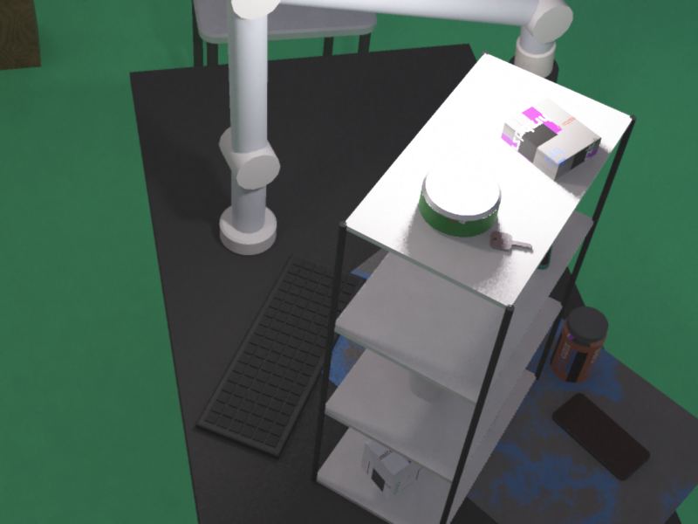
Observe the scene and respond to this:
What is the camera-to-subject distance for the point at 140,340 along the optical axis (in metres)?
2.67

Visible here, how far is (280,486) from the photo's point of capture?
159.3 centimetres

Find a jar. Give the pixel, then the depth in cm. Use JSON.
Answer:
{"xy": [578, 344], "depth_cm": 166.6}

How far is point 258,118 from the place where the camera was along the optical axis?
65.03 inches

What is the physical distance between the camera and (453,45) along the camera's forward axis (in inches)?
88.40

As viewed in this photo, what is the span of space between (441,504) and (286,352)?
33.1 centimetres

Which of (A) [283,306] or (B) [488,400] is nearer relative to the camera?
(B) [488,400]

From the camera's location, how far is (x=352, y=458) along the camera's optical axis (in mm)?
1621

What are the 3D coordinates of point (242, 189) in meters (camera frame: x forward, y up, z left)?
(1.764, 0.113, 0.166)

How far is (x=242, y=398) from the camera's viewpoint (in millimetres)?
1663

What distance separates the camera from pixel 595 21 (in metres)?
3.60

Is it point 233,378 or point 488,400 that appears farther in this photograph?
point 233,378

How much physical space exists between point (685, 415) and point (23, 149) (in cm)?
198.5

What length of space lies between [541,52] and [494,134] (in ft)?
1.86

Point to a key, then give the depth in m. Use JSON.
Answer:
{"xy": [505, 242], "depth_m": 1.180}

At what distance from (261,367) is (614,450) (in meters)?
0.54

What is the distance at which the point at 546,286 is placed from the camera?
1.39m

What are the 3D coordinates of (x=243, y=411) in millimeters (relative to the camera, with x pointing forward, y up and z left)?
(1648, -219, 154)
